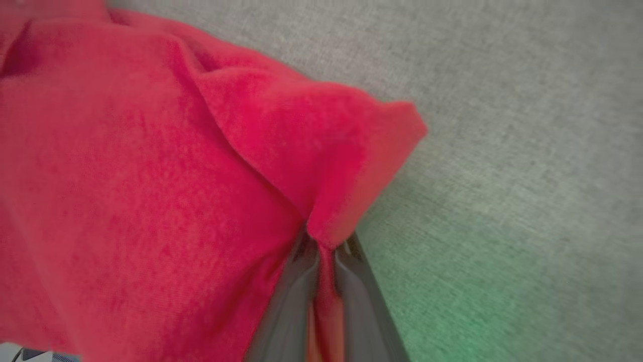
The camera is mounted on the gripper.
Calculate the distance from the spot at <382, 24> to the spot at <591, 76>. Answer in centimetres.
approximately 7.6 centimetres

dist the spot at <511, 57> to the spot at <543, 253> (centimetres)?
approximately 7.0 centimetres

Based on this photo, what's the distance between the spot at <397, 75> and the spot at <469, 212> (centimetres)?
approximately 5.7 centimetres

